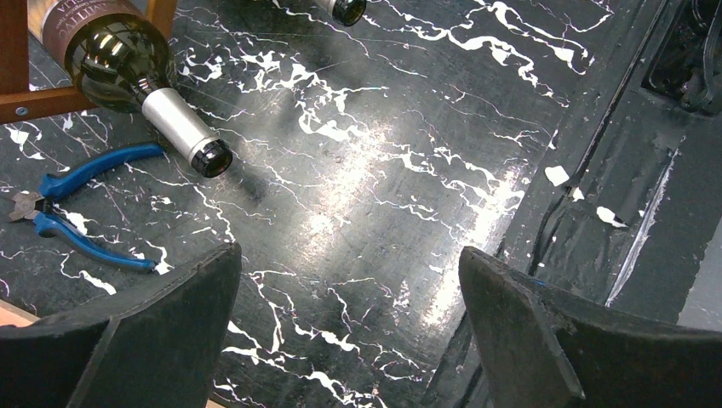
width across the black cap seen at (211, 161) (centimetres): 2.7
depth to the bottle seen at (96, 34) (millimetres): 249
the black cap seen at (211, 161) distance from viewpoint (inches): 10.0
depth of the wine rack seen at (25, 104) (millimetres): 266
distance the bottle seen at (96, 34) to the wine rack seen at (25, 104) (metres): 0.079
